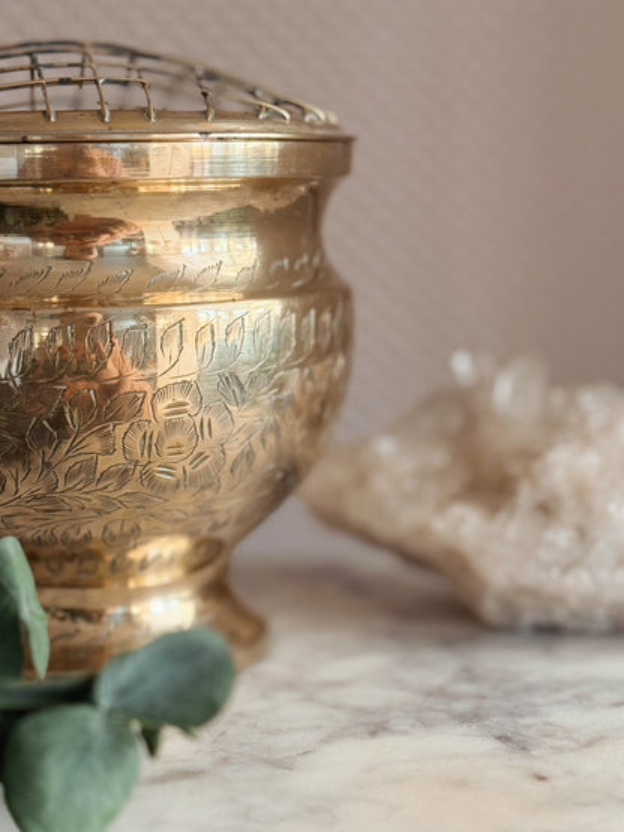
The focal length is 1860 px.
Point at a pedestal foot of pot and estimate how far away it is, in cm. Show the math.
Pixel: (144, 619)
Edge pixels: (51, 625), (258, 616)
Span in pixels = √((258 − 51)² + (625 − 616)²) = 207 px
True span ≈ 4.8 cm
Distance = focal length × true span ÷ span in pixels = 1860 × 4.8 ÷ 207 = 43.1 cm
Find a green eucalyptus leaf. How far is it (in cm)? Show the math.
Pixel: (170, 679)
Edge pixels: (95, 697), (233, 666)
Span in pixels = √((233 − 95)² + (697 − 666)²) = 141 px
True span ≈ 2.5 cm
Distance = focal length × true span ÷ span in pixels = 1860 × 2.5 ÷ 141 = 33.0 cm
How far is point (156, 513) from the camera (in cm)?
41.1
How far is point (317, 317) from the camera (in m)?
0.421
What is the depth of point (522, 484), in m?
0.474
